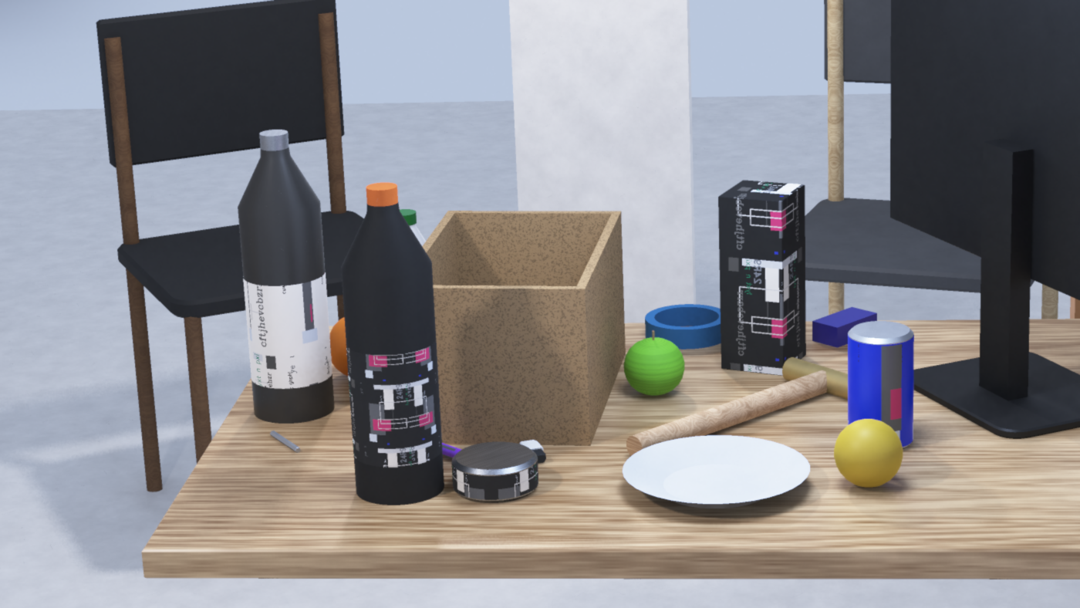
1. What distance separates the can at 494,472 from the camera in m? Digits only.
2.32
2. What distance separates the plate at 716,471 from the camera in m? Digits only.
2.38
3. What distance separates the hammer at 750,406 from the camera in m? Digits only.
2.51
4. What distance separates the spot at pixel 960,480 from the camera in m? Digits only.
2.34
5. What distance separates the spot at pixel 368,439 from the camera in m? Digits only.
2.33
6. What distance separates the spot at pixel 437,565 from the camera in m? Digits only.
2.23
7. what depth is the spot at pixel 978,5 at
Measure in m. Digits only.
2.51
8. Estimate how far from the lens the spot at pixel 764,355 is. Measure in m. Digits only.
2.66
